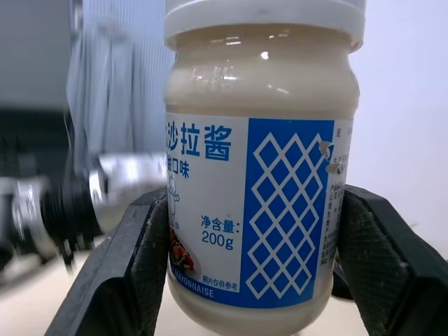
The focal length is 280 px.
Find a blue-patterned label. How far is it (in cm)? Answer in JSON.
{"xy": [255, 189], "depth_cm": 6.4}
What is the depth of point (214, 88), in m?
0.062
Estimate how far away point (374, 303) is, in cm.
6.8
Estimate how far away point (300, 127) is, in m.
0.062
